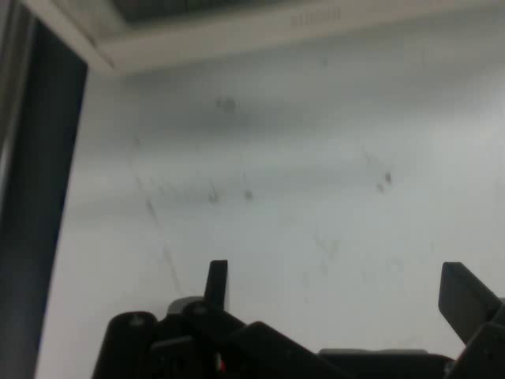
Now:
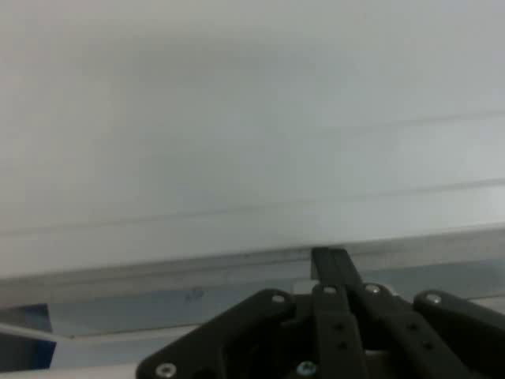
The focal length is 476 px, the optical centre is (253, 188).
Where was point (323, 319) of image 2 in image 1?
on the gripper
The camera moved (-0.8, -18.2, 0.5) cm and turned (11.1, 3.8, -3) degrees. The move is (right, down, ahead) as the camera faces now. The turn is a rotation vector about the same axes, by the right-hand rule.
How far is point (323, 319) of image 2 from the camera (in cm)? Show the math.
Same point in image 1: it moves with the camera, so can't triangulate
Estimated depth: about 11.5 cm
